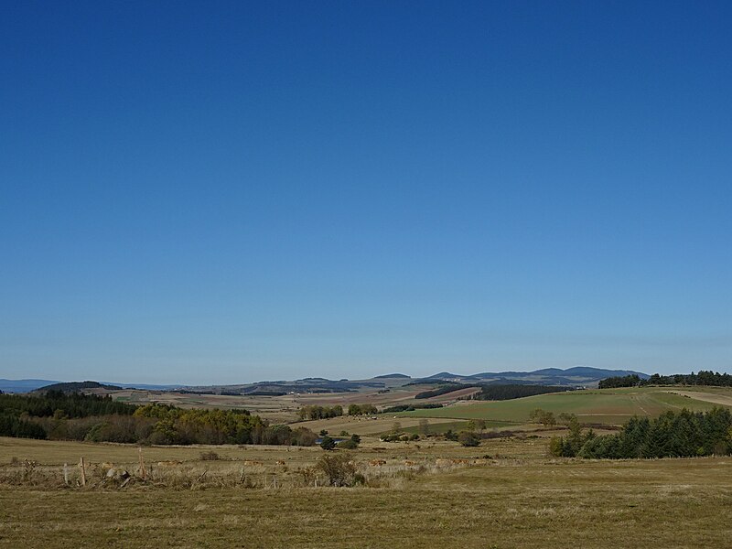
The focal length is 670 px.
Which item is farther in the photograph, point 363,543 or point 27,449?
point 27,449

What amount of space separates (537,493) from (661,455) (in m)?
52.3

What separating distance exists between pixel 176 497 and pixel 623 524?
668 inches

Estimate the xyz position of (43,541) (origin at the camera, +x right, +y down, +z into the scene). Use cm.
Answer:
(-861, 712, 1798)

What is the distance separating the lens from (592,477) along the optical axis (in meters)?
41.8

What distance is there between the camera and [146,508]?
2411 centimetres

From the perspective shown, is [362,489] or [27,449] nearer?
[362,489]

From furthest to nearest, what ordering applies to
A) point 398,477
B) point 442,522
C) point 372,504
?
point 398,477 → point 372,504 → point 442,522

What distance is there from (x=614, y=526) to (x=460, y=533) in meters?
5.24

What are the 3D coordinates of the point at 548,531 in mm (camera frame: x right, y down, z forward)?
(5572, 7835, 20578)

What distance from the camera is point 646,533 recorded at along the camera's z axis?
2019 centimetres

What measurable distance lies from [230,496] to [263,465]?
2238cm

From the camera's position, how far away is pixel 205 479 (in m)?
32.9

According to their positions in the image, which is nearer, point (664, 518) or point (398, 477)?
point (664, 518)

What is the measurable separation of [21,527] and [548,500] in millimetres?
19403

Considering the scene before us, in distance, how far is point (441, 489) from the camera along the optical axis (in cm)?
3338

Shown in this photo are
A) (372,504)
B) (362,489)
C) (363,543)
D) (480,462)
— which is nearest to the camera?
(363,543)

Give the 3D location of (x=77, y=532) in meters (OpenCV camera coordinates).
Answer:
(-8.28, 7.42, 19.34)

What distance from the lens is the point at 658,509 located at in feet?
82.3

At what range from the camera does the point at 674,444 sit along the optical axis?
76.4m

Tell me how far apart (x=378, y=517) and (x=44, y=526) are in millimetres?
10433

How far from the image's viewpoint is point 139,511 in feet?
76.2

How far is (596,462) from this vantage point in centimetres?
5778
